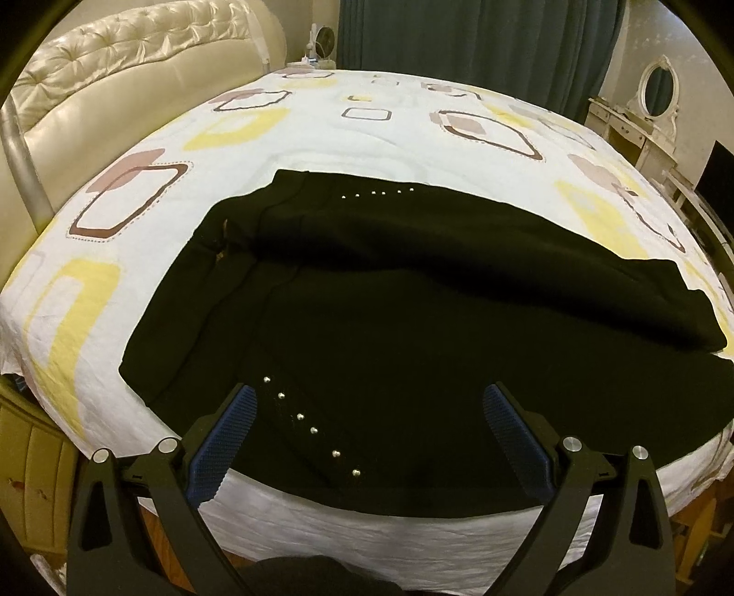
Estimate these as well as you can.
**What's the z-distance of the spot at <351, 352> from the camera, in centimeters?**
18.3 centimetres.

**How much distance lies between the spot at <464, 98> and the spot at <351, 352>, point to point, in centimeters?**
Best guess: 104.5 centimetres.

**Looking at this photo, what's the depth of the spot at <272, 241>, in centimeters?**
I'd say 22.6 centimetres.

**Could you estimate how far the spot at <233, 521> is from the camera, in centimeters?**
Its depth is about 11.9 centimetres.

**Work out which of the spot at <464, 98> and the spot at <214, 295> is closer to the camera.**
Looks like the spot at <214, 295>.

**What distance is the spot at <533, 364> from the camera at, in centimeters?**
It's roughly 18.5 centimetres from the lens.

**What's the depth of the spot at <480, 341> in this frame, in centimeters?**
Looks like 19.3 centimetres.

